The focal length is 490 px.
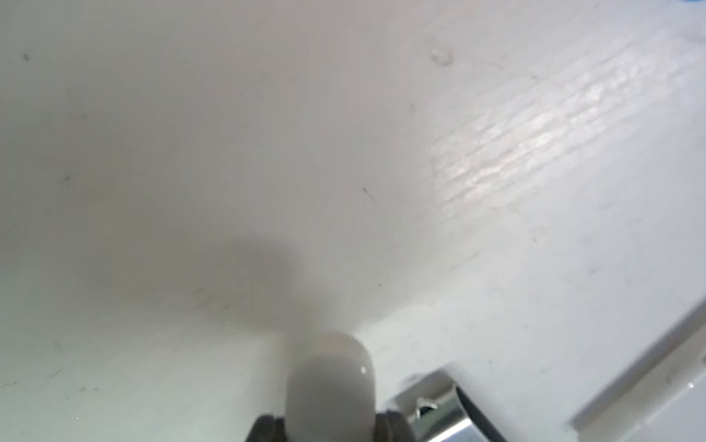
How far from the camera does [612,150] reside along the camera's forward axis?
9.7 centimetres

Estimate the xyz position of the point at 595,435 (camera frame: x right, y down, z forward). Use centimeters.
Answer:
(6.0, 4.9, 13.1)

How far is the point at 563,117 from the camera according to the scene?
0.094 m

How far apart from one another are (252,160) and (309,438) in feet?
0.161

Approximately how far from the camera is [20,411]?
126 millimetres

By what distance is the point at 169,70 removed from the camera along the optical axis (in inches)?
3.46

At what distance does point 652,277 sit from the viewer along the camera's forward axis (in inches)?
4.40

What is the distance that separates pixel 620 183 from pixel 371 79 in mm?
55

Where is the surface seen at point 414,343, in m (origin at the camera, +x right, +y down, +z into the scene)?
(0.014, 0.026, 0.119)

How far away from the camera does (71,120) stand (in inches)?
3.62

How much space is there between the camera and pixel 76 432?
129 mm

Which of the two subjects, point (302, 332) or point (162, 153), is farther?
point (302, 332)

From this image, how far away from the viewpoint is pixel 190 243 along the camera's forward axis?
0.344ft

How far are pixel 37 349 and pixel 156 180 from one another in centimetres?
5.3

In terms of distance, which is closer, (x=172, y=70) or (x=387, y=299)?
(x=172, y=70)

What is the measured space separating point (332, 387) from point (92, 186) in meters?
0.061

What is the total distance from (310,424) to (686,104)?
0.090 metres

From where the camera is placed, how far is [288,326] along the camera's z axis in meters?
0.116

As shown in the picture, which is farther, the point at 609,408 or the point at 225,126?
the point at 609,408

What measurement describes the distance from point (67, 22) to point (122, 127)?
0.020 meters

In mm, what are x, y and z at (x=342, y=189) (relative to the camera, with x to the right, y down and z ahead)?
(-2, -7, 100)
